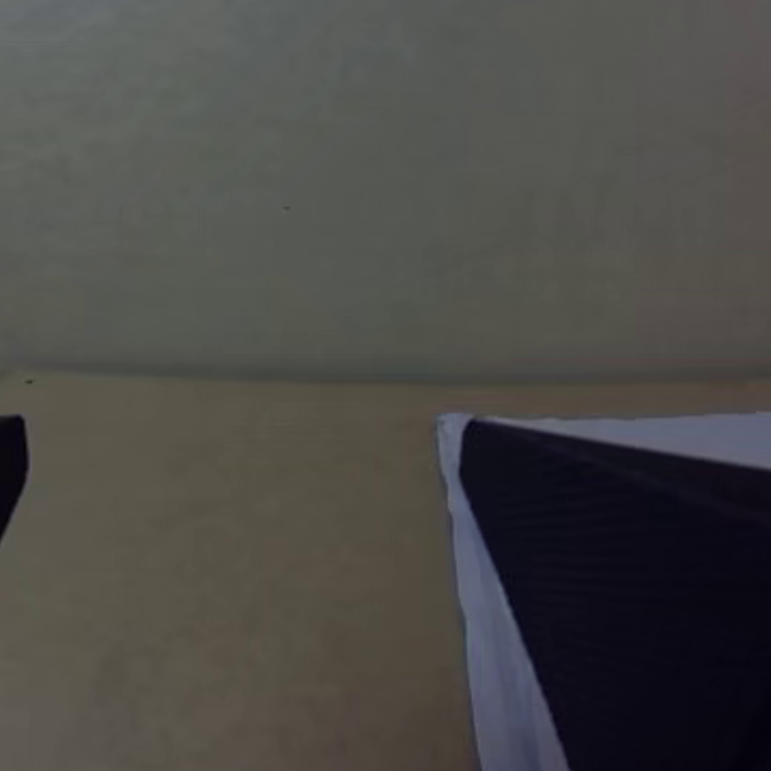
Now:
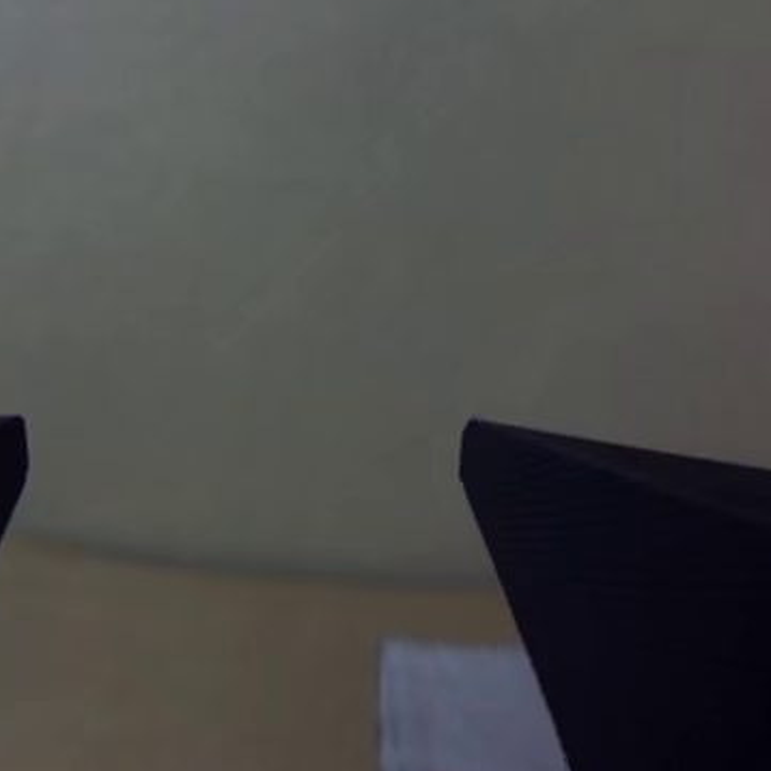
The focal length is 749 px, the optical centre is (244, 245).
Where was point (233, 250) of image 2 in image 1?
[266, 53]
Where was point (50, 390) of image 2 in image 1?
[96, 208]
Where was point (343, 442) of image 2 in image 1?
[384, 237]
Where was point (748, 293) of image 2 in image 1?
[755, 86]
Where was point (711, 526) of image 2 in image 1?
on the gripper
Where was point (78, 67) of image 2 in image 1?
out of view
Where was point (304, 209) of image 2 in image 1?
[329, 11]
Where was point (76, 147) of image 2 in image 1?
out of view
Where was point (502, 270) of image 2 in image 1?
[518, 59]
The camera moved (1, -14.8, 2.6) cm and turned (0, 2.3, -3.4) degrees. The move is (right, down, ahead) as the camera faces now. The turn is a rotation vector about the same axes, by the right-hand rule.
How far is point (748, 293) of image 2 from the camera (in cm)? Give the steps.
Same point in image 1: (755, 86)
Lens distortion: too large to triangulate
Depth ~ 50.0 cm
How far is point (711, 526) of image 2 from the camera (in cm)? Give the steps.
Same point in image 1: it moves with the camera, so can't triangulate
Depth ~ 5.2 cm
